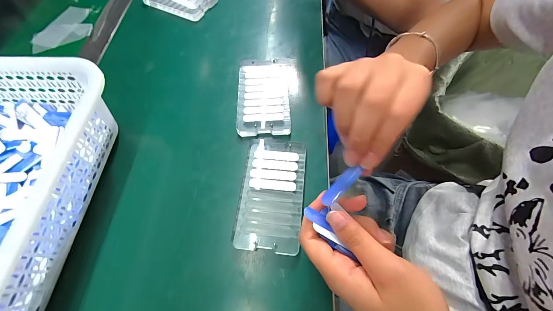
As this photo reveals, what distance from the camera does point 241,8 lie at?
41.1 cm

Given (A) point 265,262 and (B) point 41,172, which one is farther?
(B) point 41,172

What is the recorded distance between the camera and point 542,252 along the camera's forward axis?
19.0 cm

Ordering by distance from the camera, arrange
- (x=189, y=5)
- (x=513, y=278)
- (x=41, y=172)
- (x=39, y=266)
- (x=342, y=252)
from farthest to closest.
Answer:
(x=189, y=5) → (x=41, y=172) → (x=513, y=278) → (x=39, y=266) → (x=342, y=252)

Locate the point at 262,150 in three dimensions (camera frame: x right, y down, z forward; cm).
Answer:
(-1.6, -0.5, 28.0)

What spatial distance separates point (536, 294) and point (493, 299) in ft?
0.22

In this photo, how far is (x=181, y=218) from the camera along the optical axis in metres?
0.26

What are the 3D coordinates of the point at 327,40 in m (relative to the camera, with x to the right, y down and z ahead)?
(0.137, -0.309, 0.642)

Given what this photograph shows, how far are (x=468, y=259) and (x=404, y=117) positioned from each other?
0.23 m

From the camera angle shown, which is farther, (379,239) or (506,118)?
(506,118)

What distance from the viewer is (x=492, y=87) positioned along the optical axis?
0.66m

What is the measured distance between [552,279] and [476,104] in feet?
2.34

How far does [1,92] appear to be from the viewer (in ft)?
0.95

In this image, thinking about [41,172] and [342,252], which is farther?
[41,172]

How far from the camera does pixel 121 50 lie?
0.38 meters

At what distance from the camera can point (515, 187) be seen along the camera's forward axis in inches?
8.85

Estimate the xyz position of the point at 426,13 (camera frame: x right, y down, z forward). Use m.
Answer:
(0.267, -0.253, 0.425)

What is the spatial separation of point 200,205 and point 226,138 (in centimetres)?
8.7

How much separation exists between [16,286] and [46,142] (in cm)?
16.1

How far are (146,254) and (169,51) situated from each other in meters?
0.29

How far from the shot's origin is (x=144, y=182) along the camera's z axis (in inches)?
10.86

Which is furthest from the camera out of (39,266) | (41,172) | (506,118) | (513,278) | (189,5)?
(506,118)

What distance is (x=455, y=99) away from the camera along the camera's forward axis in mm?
728
